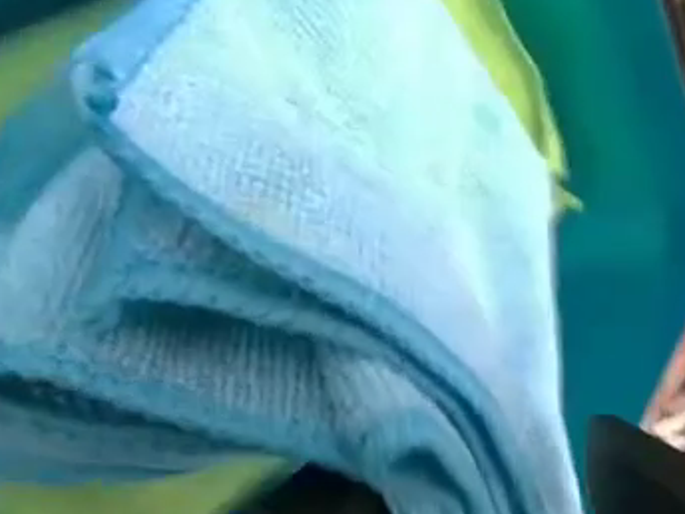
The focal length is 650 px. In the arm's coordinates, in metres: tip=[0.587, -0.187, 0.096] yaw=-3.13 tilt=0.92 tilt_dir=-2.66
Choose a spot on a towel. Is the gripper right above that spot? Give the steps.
Towel: pixel (184, 305)
Spot straight below the gripper: (485, 445)
Offset right in the image: about -0.044 m
Offset up in the image: about 0.023 m
Image right, in the arm's axes = (cos(yaw), sin(yaw)) = (cos(-3.13), sin(-3.13)) = (-1.000, -0.012)
Image up, in the arm's axes = (-sin(yaw), cos(yaw)) = (0.012, -1.000)
Move = offset right * image right + offset up * image up = -0.044 * (-1.000, -0.012) + 0.023 * (0.012, -1.000) = (0.044, -0.022) m
Goal = tip + move = (0.587, -0.187) + (0.044, -0.022) = (0.631, -0.209) m
Distance to move = sqrt(0.044^2 + (-0.022)^2) = 0.049 m
Lined up (within 0.02 m)? 0.049 >= 0.02, so no
